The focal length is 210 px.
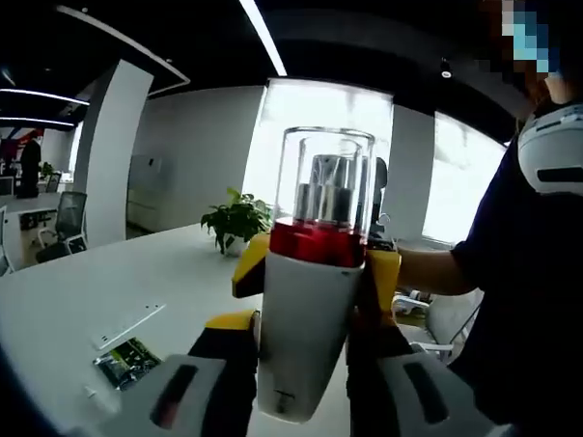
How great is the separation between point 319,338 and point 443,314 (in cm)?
140.4

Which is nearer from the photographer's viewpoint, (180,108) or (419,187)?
(419,187)

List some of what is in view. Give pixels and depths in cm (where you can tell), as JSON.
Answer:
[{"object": "small dark green packet", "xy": [124, 362]}, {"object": "white table", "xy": [85, 296]}, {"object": "white pump bottle", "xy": [306, 315], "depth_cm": 7.4}, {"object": "potted plant", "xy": [235, 219], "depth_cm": 100.8}, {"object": "white strip", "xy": [129, 325]}]

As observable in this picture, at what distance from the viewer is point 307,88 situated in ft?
7.711

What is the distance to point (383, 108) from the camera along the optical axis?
2.205 meters

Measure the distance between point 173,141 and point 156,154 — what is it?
40.4cm

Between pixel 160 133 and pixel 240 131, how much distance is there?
1.551 m

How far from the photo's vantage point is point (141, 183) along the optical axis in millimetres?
2787

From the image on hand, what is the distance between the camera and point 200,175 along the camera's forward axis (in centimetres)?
265.0

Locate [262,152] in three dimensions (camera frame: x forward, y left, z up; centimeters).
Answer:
(256.2, 38.7, 86.1)

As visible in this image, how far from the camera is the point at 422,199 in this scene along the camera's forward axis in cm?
222.4

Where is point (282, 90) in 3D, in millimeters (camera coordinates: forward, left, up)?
(2416, 129, 1774)

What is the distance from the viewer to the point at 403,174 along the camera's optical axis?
223.8 centimetres

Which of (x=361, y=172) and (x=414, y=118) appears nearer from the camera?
(x=361, y=172)

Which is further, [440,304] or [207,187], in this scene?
[207,187]

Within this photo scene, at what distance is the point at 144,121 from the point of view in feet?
8.978

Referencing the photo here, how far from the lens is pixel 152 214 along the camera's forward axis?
2835 mm

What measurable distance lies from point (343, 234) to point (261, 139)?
271.9cm
